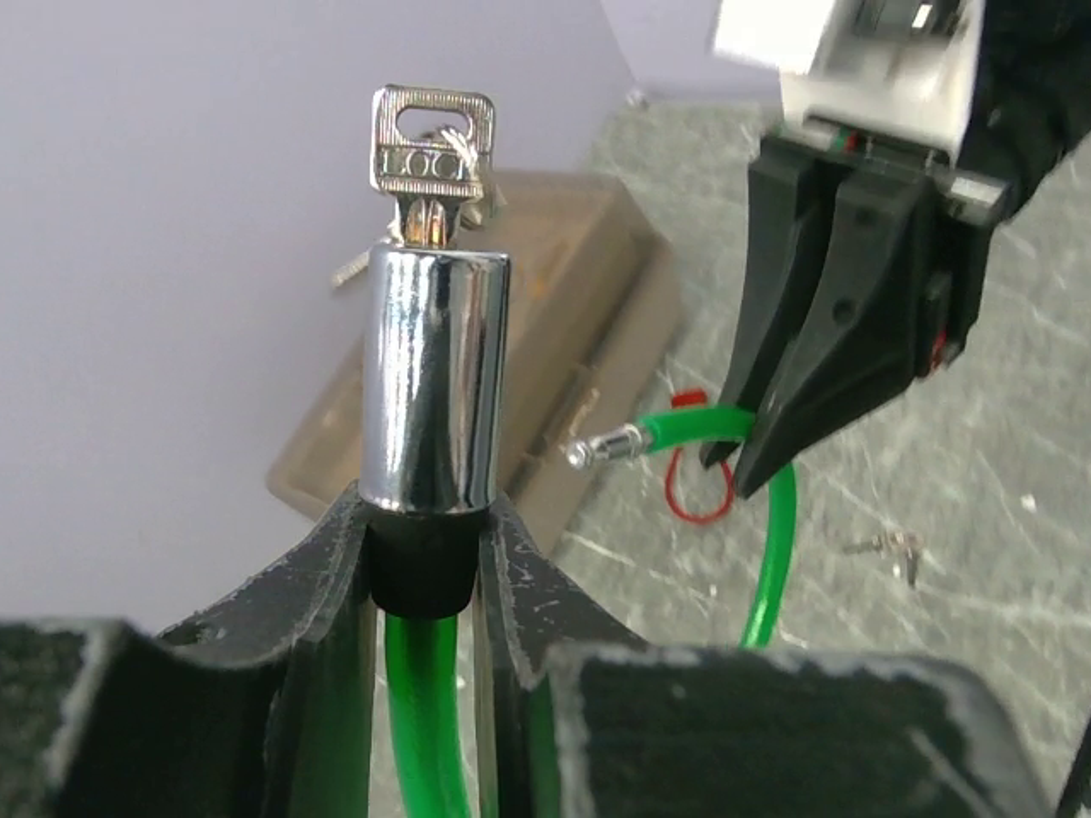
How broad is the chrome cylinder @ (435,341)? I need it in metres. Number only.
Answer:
0.020
